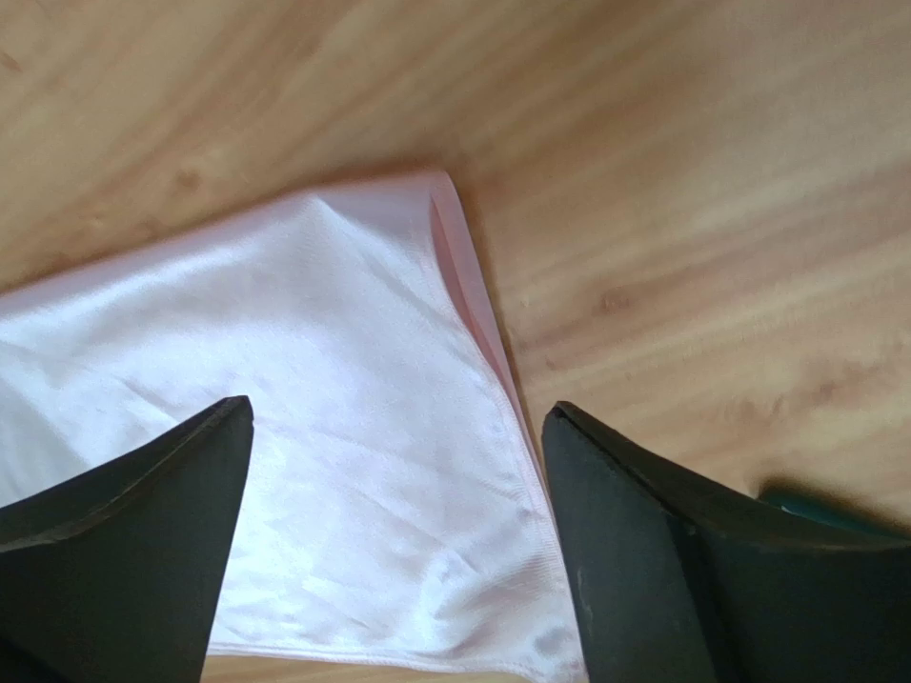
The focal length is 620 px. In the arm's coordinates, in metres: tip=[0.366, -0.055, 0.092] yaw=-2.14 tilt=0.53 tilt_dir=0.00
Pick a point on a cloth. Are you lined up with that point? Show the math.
Cloth: at (309, 307)
Going straight down, the gripper lands at: (464, 296)
Gap right in the picture ≈ -0.062 m
Gap up in the picture ≈ -0.011 m
Picture right, in the arm's axes = (cos(yaw), sin(yaw)) = (cos(-2.14), sin(-2.14)) = (-0.539, -0.842)
Picture up, in the arm's axes = (-sin(yaw), cos(yaw)) = (0.842, -0.539)
Move = gap right × picture right + gap up × picture up = -0.062 × (-0.539, -0.842) + (-0.011) × (0.842, -0.539) = (0.024, 0.058) m
Target = tip + move = (0.366, -0.055) + (0.024, 0.058) = (0.390, 0.003) m
Length of the move = √(0.024² + 0.058²) = 0.063 m
Lined up (within 0.02 m)? 0.063 ≥ 0.02, so no
